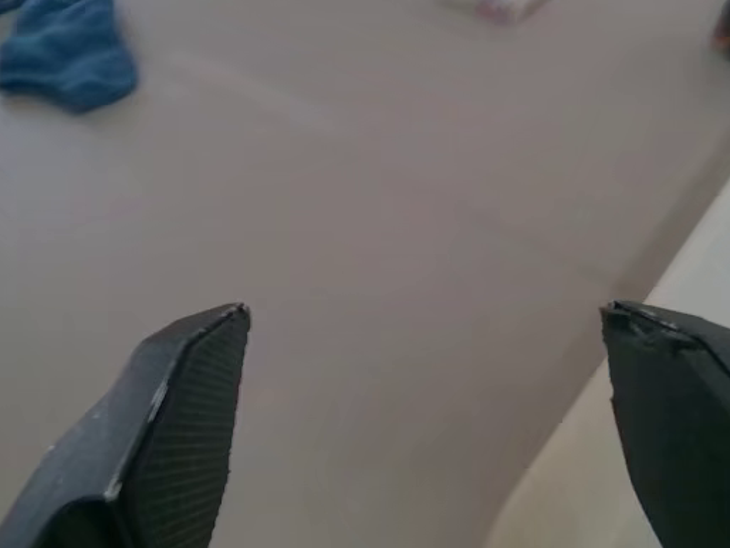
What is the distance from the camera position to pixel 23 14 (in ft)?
1.416

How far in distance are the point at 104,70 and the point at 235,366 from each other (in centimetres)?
37.2

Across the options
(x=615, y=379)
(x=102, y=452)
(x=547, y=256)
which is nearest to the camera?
(x=102, y=452)

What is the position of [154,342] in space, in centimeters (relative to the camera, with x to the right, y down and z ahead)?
(-2.9, 1.0, 7.9)

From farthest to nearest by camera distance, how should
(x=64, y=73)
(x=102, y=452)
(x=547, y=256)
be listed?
(x=64, y=73) > (x=547, y=256) > (x=102, y=452)

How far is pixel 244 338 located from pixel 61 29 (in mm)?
422

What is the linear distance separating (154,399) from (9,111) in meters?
0.401

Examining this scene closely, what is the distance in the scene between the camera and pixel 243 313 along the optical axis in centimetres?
10.5

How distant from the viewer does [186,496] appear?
0.070m

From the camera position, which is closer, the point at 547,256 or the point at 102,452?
the point at 102,452

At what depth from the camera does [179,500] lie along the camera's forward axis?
68 millimetres

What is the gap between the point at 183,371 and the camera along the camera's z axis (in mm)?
72

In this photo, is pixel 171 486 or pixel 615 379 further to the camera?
pixel 615 379

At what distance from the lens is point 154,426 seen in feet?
0.207

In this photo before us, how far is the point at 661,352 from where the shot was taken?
0.078 metres

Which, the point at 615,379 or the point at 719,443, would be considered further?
the point at 615,379

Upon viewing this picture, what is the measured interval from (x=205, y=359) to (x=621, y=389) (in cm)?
6.6

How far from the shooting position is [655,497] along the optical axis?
0.258 ft

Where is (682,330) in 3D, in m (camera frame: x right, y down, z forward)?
(0.045, 0.008, 0.078)

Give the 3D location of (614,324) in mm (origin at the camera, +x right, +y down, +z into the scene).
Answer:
(43, 9, 96)

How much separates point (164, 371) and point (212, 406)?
0.040 feet

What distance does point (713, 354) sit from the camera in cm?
7.1

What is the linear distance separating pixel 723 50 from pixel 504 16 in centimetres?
17.5
